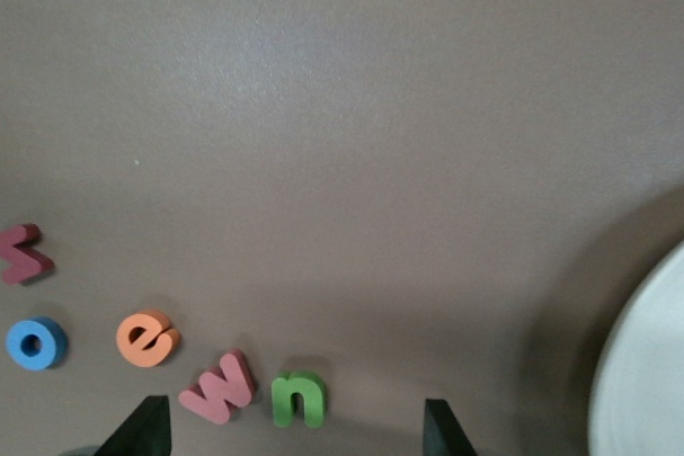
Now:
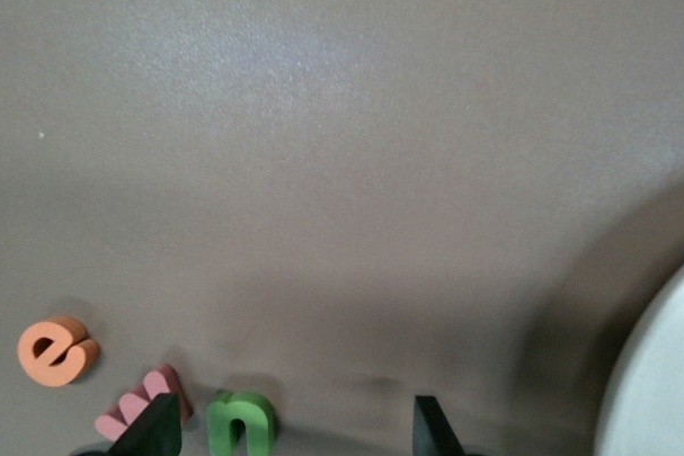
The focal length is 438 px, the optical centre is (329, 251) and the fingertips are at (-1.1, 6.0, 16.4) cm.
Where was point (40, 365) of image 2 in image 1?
[134, 349]
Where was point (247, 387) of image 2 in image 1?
[303, 367]
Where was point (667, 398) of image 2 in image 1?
[647, 390]
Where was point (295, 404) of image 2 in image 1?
[340, 383]
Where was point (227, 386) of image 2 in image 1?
[286, 366]
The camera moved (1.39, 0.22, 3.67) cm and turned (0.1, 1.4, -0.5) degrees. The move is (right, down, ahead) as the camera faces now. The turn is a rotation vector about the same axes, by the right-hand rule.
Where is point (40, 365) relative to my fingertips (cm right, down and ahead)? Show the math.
Same point in image 1: (134, 349)
Lens distortion: small
With the camera's turn undone = (134, 349) rotated by (-0.1, -1.4, 0.5) degrees = (120, 349)
Parallax in x = 120 - 40 = 80 px
Pixels from centre = 120 - 329 = -209 px
Depth = (focal length * move right - pixels from centre * move ahead) / parallax = (438 * 1.39 - (-209) * 3.67) / 80 = (608.82 - (-767.03)) / 80 = 1375.85 / 80 = 17.2 cm
Right of the camera ≈ -11.5 cm
Down from the camera ≈ 4.5 cm
From the fingertips = (right, down, depth) - fingertips = (-11.5, 4.5, 17.2) - (-1.1, 6.0, 16.4) = (-10.4, -1.5, 0.8) cm
Between the fingers? no
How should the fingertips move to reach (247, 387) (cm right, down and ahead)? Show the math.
Same point in image 1: (303, 367)
Lens distortion: small
With the camera's turn undone = (303, 367) rotated by (-0.1, -1.4, 0.5) degrees = (291, 368)
Parallax in x = 291 - 247 = 44 px
Pixels from centre = 291 - 329 = -38 px
Depth = (focal length * move right - pixels from centre * move ahead) / parallax = (438 * 1.39 - (-38) * 3.67) / 44 = (608.82 - (-139.46)) / 44 = 748.28 / 44 = 17.0 cm
Right of the camera = (x - centre x) * depth / focal length = (247 - 329) * 17.0 / 438 = -3.2 cm
Down from the camera = (y - centre y) * depth / focal length = (387 - 251) * 17.0 / 438 = 5.3 cm
From the fingertips = (right, down, depth) - fingertips = (-3.2, 5.3, 17.0) - (-1.1, 6.0, 16.4) = (-2.1, -0.7, 0.6) cm
Between the fingers? maybe
